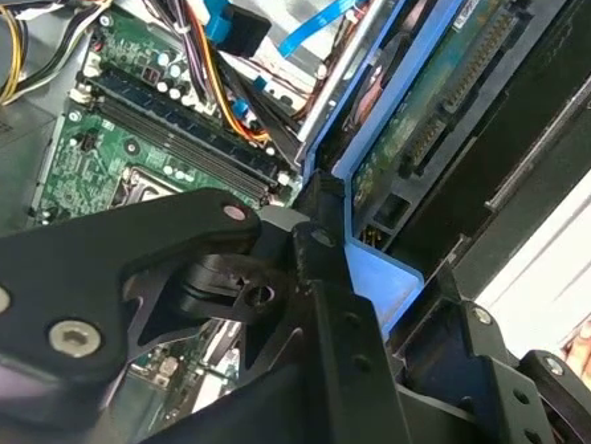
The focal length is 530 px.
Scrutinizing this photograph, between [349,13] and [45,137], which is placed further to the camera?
[45,137]

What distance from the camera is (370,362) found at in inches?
3.25

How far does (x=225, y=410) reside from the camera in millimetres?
74

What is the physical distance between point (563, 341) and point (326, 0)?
34.0 centimetres

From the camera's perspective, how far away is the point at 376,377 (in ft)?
0.262

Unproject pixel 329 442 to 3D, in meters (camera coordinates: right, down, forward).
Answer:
(0.004, 0.029, 0.067)

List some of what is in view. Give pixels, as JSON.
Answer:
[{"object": "disk", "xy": [433, 119]}]

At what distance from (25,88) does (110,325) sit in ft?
1.168

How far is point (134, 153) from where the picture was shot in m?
0.396

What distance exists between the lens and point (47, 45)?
0.377 m

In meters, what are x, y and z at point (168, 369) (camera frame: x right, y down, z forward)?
(-0.108, 0.126, 0.451)

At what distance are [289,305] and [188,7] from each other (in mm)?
240

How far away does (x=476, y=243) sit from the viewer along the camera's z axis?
0.218 meters

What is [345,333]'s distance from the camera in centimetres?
8.7

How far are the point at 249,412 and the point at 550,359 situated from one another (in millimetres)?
80

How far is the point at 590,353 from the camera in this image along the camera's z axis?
1.374 feet

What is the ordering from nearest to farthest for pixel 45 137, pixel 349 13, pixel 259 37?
pixel 259 37
pixel 349 13
pixel 45 137

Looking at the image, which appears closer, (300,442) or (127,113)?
(300,442)
